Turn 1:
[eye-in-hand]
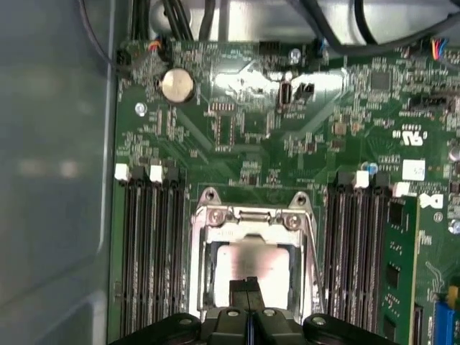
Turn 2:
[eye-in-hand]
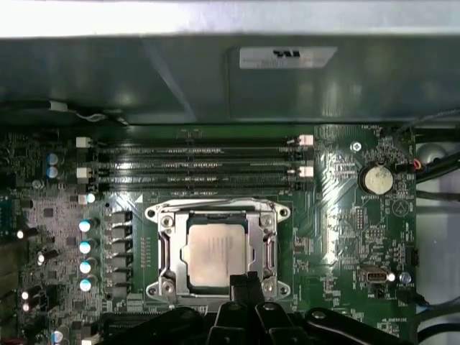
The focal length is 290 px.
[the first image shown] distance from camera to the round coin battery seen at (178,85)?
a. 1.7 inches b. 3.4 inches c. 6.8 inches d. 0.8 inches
c

